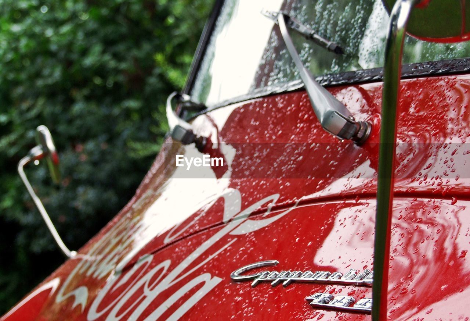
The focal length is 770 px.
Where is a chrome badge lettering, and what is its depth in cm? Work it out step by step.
Location: (302, 277)
Opposite edges: (231, 274), (371, 279)
Size in the image = sqrt((371 - 231)^2 + (279 - 274)^2) = 140 px
Physical size ≈ 18.5 cm
Distance from the camera = focal length * physical size / size in the image = 770 * 18.5 / 140 = 101.8 cm
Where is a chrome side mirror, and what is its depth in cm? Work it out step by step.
Location: (54, 171)
Opposite edges: (36, 128), (67, 256)
Size in the image = sqrt((67 - 36)^2 + (256 - 128)^2) = 132 px
Physical size ≈ 30.9 cm
Distance from the camera = focal length * physical size / size in the image = 770 * 30.9 / 132 = 180.2 cm
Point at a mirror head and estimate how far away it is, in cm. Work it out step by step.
Location: (48, 152)
Opposite edges: (40, 125), (58, 183)
Size in the image = sqrt((58 - 40)^2 + (183 - 125)^2) = 61 px
Physical size ≈ 14.2 cm
Distance from the camera = focal length * physical size / size in the image = 770 * 14.2 / 61 = 179.2 cm
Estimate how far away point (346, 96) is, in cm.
116.5
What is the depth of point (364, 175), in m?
1.070
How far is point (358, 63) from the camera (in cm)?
122.0
